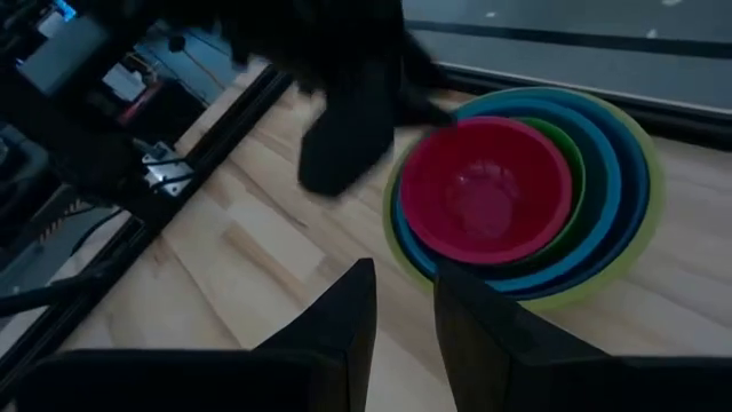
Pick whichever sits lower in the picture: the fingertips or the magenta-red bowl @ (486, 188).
the fingertips

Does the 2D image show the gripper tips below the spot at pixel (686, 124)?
yes

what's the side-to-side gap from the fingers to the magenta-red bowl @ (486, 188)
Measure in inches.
right: 3

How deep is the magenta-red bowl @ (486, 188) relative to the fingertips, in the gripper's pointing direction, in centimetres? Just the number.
20

